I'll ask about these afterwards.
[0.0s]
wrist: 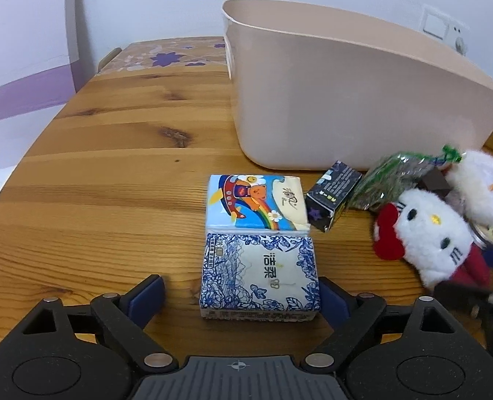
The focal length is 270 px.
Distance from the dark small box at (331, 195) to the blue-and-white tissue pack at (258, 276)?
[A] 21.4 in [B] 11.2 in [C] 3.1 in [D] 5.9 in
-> C
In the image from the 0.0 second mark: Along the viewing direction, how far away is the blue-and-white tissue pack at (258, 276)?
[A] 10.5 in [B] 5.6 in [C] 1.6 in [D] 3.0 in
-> B
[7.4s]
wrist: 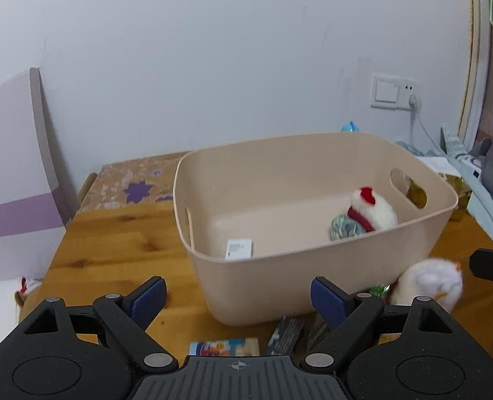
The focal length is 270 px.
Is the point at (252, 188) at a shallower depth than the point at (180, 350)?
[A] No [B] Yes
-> A
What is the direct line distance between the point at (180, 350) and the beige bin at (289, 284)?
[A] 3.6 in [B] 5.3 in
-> B
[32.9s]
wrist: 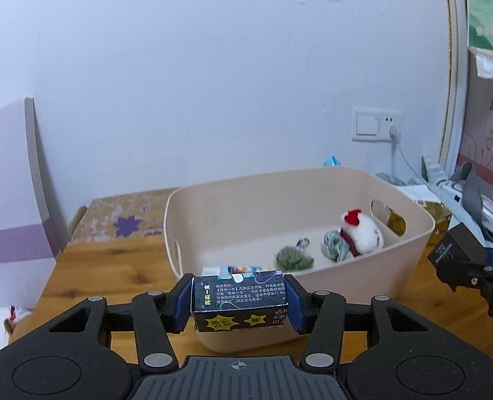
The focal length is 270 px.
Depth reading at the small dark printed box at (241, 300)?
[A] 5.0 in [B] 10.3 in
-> A
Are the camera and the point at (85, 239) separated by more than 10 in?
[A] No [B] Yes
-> B
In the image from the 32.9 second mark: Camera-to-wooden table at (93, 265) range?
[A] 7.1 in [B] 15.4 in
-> B
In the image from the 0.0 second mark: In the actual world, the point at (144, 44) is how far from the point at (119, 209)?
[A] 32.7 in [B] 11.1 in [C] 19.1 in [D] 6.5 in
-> C
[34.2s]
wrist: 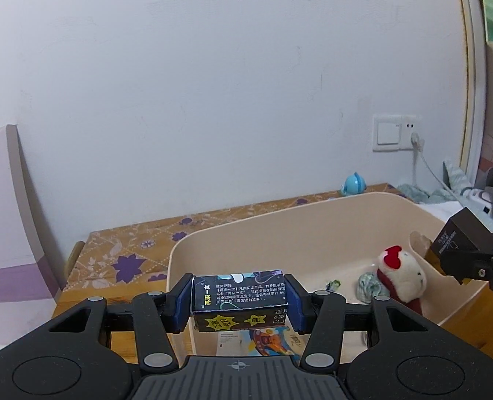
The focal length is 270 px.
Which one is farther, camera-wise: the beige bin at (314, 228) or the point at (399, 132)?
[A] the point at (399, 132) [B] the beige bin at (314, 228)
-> A
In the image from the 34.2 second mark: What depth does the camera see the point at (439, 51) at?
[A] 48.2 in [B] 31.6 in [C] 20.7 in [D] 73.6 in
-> C
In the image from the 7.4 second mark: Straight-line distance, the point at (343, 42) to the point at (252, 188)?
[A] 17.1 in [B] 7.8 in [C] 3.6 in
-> A
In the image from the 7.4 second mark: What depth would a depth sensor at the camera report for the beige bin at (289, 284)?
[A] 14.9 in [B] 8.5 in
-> B
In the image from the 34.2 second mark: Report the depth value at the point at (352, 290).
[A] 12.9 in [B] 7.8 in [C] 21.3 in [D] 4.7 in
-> A
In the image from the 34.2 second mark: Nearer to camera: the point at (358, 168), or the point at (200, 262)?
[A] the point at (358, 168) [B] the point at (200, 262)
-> B
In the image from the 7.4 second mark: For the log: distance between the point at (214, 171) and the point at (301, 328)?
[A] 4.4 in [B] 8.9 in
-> B
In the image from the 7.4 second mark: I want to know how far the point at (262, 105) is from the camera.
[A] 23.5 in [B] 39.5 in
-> A
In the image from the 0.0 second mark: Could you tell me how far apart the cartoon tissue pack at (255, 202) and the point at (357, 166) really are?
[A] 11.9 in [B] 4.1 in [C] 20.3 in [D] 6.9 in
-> B
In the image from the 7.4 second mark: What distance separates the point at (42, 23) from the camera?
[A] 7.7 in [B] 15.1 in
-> B
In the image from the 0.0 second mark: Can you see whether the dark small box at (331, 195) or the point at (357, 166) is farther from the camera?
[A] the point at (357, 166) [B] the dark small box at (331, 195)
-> A
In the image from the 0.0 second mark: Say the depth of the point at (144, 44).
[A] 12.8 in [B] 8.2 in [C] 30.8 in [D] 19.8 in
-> D
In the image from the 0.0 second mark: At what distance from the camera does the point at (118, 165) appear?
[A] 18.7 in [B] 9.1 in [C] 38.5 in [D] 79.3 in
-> B
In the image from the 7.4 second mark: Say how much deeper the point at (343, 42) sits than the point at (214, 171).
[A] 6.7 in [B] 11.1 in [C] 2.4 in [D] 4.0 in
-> A
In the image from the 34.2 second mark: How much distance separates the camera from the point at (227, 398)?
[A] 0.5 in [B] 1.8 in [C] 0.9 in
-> B
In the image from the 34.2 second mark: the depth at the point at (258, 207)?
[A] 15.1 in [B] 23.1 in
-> B
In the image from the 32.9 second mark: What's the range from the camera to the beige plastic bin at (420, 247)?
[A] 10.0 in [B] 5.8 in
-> A
